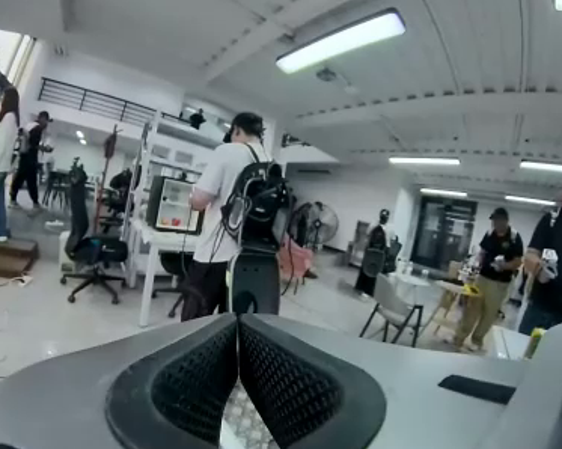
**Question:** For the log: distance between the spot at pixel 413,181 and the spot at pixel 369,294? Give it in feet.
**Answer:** ~11.0 feet

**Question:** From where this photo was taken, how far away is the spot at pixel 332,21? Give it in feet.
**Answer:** ~5.3 feet

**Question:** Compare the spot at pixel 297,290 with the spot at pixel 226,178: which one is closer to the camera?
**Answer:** the spot at pixel 226,178

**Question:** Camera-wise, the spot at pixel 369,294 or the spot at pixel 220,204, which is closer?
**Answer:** the spot at pixel 220,204

